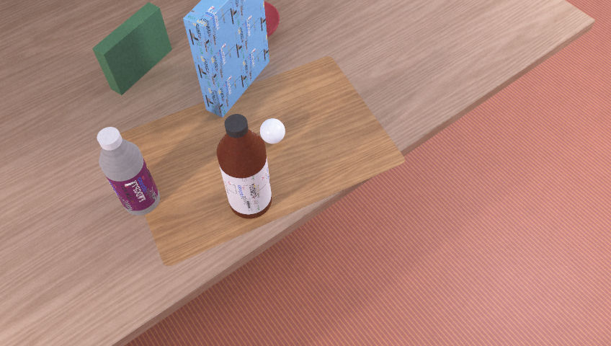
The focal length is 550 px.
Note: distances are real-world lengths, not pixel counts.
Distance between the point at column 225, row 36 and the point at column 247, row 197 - 26.1 cm
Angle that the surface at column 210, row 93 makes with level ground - 90°
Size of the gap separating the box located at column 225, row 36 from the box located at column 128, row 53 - 14.7 cm
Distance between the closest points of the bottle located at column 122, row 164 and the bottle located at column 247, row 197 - 11.3 cm
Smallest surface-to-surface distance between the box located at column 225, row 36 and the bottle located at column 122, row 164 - 17.3 cm
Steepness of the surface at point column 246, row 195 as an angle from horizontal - 90°
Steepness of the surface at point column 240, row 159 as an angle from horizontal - 62°
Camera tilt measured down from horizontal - 57°
